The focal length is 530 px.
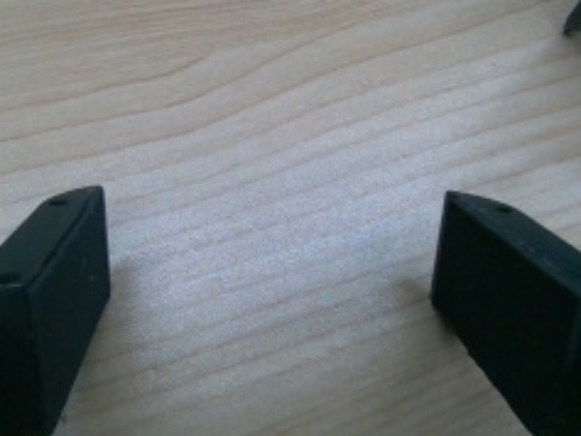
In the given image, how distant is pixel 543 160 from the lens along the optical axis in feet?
0.437

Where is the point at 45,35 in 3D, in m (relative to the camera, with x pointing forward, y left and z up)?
(0.133, 0.065, 0.049)

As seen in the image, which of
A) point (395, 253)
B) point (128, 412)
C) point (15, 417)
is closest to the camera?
point (15, 417)

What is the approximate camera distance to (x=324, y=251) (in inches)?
4.55

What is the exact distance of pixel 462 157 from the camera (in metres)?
0.131

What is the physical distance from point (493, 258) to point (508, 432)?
4.2 cm

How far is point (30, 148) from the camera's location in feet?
0.385

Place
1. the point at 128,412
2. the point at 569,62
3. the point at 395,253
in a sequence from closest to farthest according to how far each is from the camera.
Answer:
the point at 128,412
the point at 395,253
the point at 569,62

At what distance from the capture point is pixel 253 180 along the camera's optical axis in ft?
0.397

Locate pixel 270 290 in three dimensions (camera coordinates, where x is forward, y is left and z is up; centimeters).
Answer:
(11.0, 0.4, -1.5)

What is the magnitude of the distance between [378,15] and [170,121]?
0.220 feet

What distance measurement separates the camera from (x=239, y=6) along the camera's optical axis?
0.478 ft

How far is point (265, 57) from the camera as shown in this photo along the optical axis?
13.8 centimetres

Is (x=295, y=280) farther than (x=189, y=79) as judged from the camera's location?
No

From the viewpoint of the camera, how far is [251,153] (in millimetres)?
124

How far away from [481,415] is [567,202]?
0.176ft

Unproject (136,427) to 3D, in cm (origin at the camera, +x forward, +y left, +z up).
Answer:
(9.5, 2.8, -3.8)

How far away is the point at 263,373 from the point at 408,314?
0.104 ft

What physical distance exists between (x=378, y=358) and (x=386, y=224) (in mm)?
29

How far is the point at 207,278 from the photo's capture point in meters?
0.109

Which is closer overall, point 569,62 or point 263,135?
point 263,135

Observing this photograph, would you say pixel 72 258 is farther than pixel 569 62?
No

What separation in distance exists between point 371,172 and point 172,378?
63 mm
